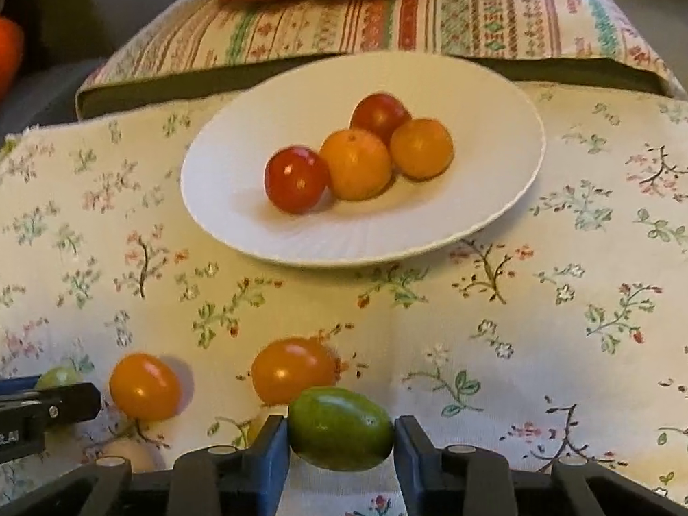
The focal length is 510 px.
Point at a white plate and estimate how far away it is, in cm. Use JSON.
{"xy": [495, 127], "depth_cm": 27.8}
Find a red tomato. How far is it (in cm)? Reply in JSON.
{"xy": [297, 177], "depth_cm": 26.2}
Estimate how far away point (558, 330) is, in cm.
22.6
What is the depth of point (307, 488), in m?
0.199
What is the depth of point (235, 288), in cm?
27.3
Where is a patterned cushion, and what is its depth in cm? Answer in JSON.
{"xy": [525, 13], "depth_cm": 33.5}
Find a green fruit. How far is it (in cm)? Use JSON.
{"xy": [338, 430], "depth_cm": 13.5}
